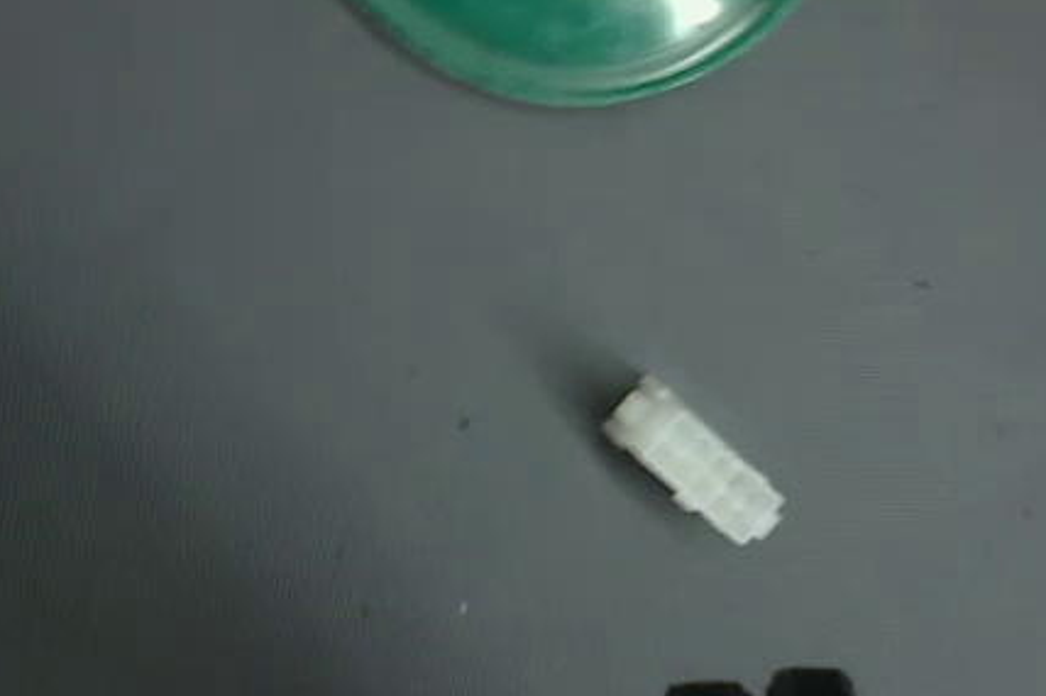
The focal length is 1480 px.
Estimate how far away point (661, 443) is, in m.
0.241
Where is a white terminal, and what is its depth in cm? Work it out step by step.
Position in the image: (714, 482)
Opposite edges: (624, 402), (768, 534)
Apparent span = √((768 - 624)² + (534 - 402)²) = 195 px
Physical span ≈ 3.4 cm
Depth = focal length × physical span / apparent span = 1480 × 3.4 / 195 = 25.8 cm
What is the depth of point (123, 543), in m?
0.223
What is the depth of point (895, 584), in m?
0.253
